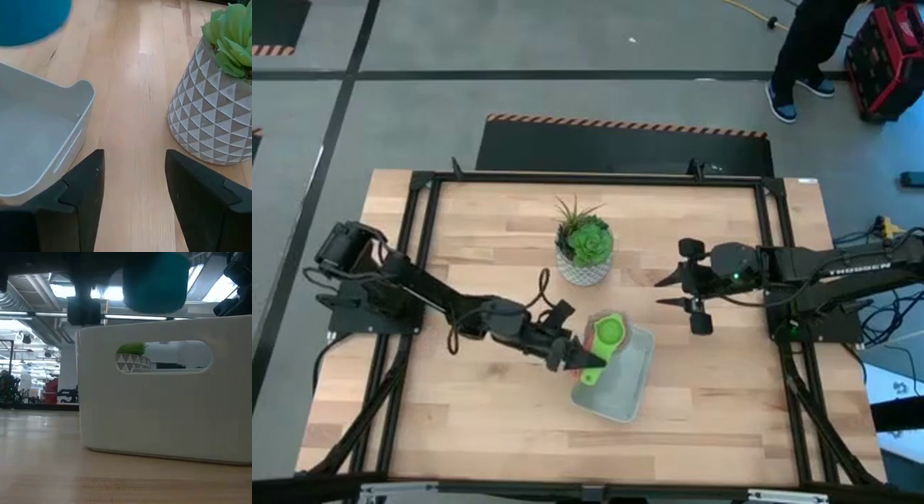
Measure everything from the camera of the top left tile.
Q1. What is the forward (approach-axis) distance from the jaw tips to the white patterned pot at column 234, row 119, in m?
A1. 0.108 m.

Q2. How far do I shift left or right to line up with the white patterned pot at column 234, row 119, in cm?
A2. 10.3 cm right.

